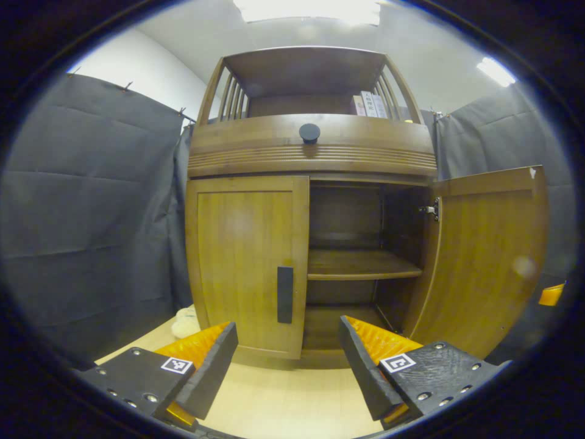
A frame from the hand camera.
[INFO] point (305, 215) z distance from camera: 397 mm
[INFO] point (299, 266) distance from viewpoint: 403 mm
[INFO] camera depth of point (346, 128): 376 mm
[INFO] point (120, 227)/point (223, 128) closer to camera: Point (223, 128)
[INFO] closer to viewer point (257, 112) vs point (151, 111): Point (257, 112)
